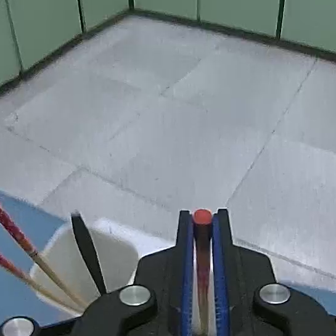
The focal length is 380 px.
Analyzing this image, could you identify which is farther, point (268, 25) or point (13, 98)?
point (268, 25)

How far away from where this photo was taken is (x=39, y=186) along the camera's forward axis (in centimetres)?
120.2

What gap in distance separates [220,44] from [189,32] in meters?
0.23

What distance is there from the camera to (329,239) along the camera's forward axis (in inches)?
39.48

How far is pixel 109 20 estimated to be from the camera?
82.50 inches

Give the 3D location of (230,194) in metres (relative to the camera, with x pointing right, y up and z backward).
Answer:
(0.189, -0.083, -1.151)

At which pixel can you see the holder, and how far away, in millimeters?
(115, 249), 290 millimeters

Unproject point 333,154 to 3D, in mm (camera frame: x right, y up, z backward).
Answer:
(582, 39, -1251)

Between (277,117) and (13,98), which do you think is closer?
(277,117)

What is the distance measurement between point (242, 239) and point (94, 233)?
0.80m

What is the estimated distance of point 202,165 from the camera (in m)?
1.25

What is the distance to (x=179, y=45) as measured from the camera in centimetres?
189.4

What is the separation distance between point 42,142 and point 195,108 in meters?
0.61

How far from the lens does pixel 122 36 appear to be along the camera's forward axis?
201.3cm

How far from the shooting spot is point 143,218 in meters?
1.10

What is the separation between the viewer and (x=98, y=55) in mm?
1855

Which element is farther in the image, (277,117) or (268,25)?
(268,25)

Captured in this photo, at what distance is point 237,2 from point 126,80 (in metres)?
0.73
